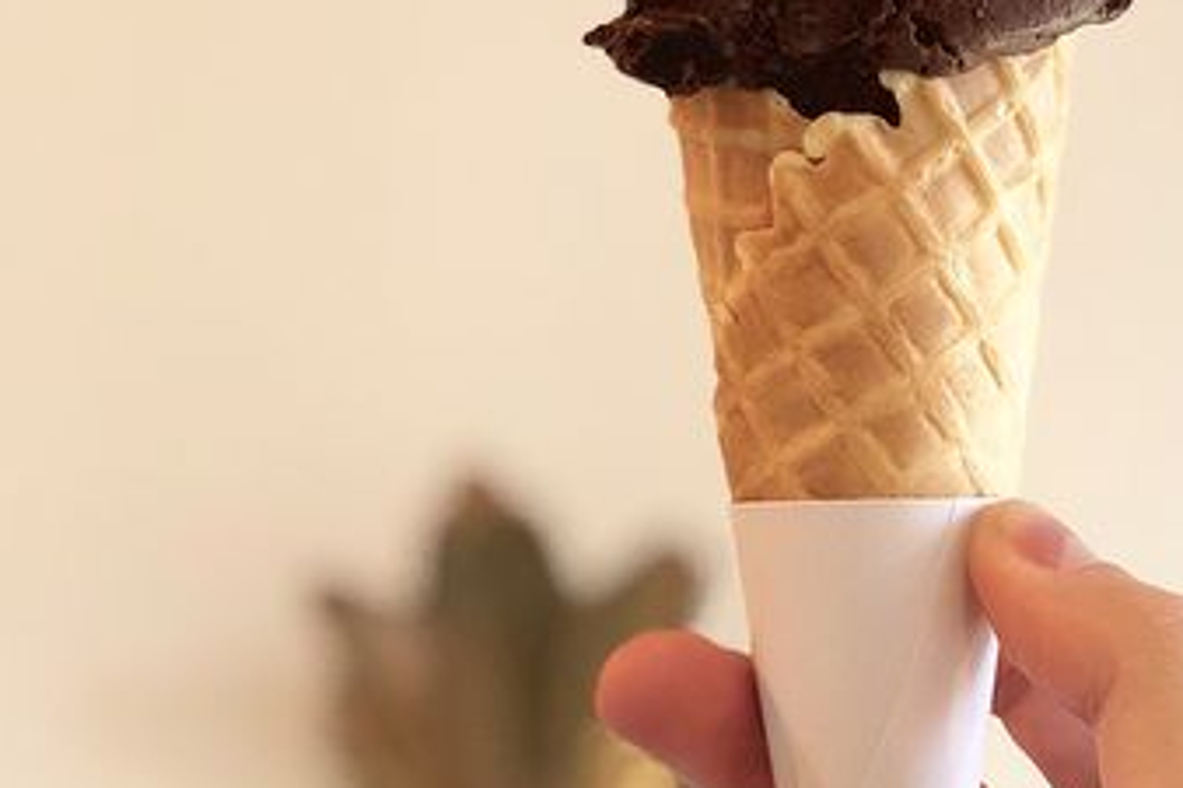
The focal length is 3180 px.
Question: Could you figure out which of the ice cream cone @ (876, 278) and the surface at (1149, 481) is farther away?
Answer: the surface at (1149, 481)

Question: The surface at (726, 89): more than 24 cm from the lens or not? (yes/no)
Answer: yes

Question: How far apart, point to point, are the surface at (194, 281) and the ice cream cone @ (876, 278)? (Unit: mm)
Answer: 178 mm

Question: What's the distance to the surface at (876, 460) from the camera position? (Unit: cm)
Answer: 39.0 cm

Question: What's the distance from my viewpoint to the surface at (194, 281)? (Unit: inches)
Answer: 21.2 in

